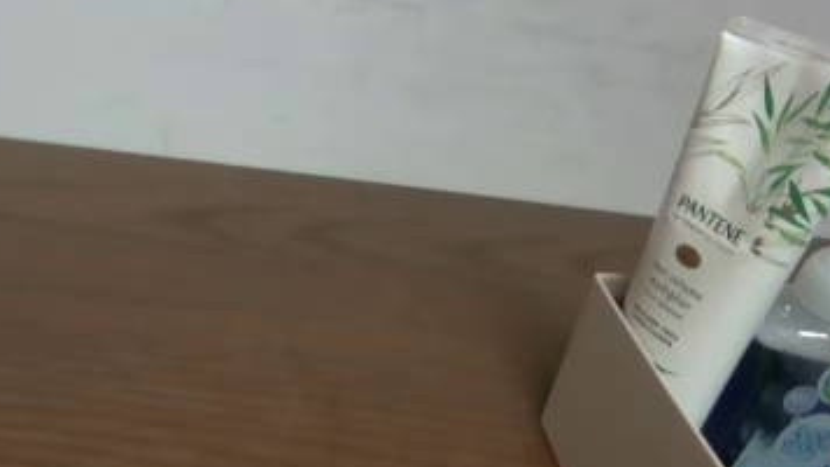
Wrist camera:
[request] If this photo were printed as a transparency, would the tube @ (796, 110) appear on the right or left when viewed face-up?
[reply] Right.
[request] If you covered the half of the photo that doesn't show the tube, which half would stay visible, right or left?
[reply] Right.
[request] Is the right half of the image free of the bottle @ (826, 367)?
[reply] No.
